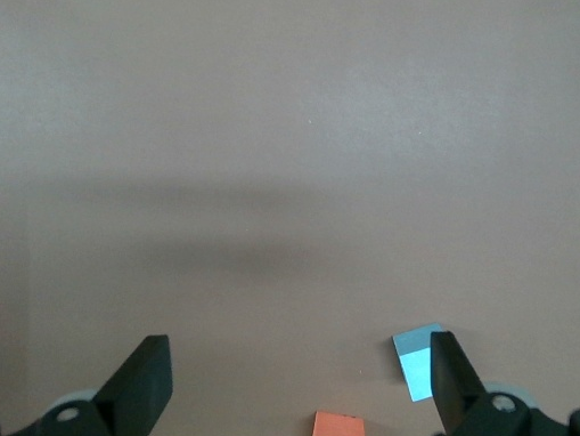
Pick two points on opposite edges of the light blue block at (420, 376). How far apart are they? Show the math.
True size ≈ 5.6 cm
Edge pixels: (413, 351), (427, 397)
Apparent size = √((427 - 413)² + (397 - 351)²) = 48 px
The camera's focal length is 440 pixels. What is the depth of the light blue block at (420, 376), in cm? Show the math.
Depth = focal length × true size / apparent size = 440 × 5.6 / 48 = 51.3 cm
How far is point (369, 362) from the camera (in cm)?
57.0
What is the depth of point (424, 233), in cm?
55.8
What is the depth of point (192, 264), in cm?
55.8
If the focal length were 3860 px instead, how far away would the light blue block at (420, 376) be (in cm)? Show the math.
Depth = focal length × true size / apparent size = 3860 × 5.6 / 48 = 450.3 cm
